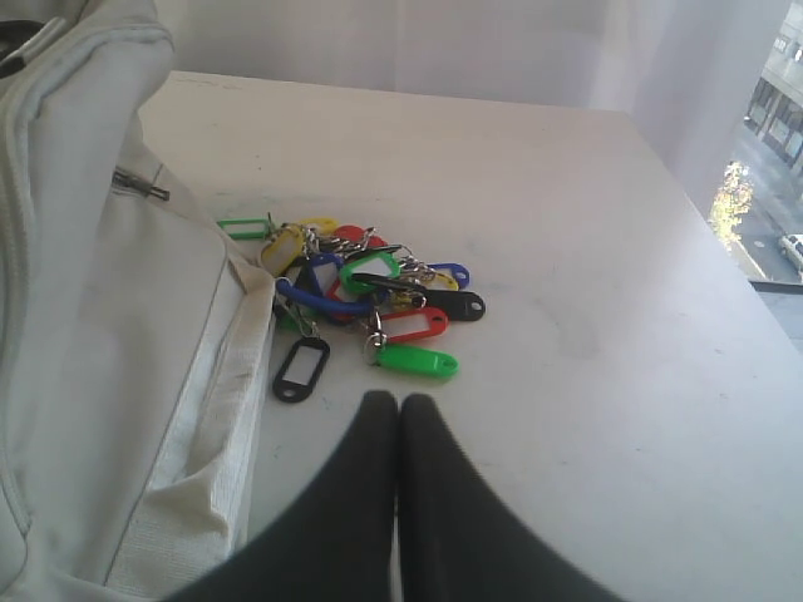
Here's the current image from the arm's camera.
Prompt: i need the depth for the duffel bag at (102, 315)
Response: Roughly 10.7 in.

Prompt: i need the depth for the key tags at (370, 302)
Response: Roughly 14.7 in.

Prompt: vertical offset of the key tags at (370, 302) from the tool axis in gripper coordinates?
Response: The gripper should go 2.9 in down.

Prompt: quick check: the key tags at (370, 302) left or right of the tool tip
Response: Pretty sure it's left.

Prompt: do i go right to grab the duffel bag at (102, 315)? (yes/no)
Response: no

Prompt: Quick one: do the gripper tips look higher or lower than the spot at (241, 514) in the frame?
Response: The gripper tips are higher in the frame.

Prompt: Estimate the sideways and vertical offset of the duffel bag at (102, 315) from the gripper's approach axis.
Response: It's 5.0 in left and 1.6 in down.

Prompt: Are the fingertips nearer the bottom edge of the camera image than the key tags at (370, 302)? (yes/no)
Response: Yes.

